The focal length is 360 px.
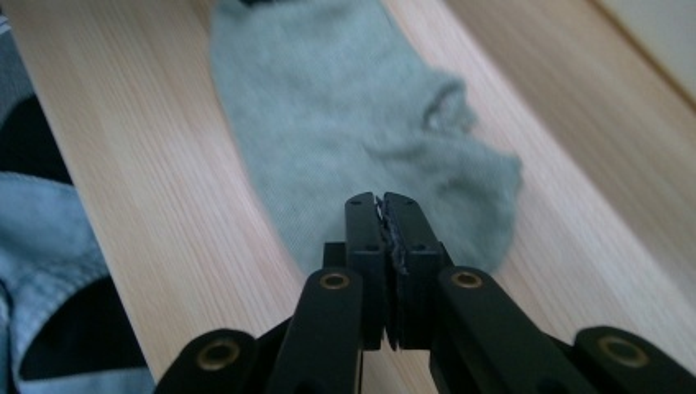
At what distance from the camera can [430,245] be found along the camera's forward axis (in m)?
0.065

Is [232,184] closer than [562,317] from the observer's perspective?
No

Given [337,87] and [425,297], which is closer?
[425,297]

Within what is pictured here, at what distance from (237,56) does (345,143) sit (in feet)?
0.215

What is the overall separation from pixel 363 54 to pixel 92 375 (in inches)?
7.94

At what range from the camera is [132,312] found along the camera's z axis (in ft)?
0.459

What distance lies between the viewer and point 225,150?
14.8cm

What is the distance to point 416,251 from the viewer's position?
0.205 feet

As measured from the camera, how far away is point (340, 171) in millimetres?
126

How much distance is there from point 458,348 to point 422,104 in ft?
0.305

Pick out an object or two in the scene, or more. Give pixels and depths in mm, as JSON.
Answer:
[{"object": "sock", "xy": [345, 107], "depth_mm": 133}]

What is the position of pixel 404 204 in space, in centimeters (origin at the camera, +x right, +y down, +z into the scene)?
(1.3, 0.2, 8.1)

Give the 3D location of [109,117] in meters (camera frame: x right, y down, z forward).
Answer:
(-0.106, -0.035, 0.158)

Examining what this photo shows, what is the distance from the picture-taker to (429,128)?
0.410 ft

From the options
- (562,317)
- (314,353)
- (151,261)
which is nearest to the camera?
(314,353)

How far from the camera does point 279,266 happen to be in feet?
0.445

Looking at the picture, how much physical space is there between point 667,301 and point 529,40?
4.08 inches

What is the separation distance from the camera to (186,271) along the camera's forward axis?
0.460 ft
